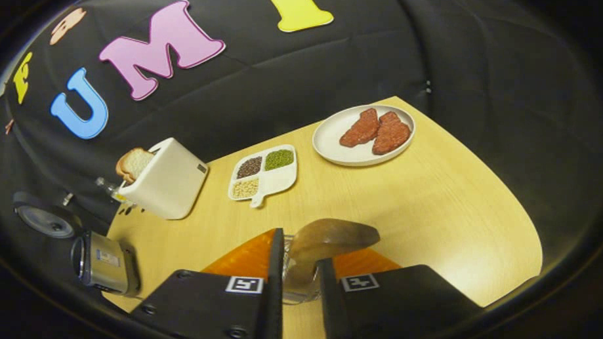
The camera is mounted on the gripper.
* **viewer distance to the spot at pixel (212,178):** 46 centimetres.
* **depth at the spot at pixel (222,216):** 35 centimetres.
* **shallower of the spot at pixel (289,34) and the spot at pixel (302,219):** The spot at pixel (302,219).
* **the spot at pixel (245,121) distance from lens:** 55 centimetres.
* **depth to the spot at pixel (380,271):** 8 centimetres.
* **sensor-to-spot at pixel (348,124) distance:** 41 centimetres.
